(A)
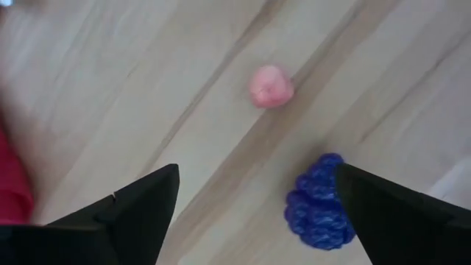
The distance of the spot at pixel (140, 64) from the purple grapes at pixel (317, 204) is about 6.1 inches.
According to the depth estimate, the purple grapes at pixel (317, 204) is 6.0 inches from the camera.
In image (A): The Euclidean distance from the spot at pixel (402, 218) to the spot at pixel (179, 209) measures 6.5 inches.
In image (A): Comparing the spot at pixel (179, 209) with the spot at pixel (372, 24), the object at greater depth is the spot at pixel (179, 209).
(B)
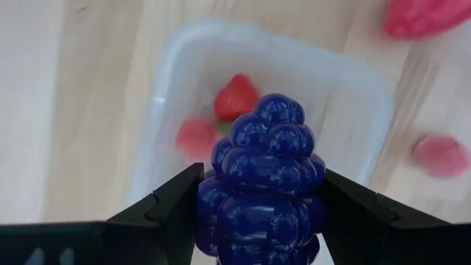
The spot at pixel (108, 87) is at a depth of 6.4 inches.
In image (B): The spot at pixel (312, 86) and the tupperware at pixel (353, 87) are 1.2 inches apart.
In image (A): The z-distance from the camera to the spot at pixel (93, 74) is 6.9 inches.
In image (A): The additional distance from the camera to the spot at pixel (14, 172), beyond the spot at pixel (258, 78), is 1.1 inches.
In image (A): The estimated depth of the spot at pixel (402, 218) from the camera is 2.7 inches.
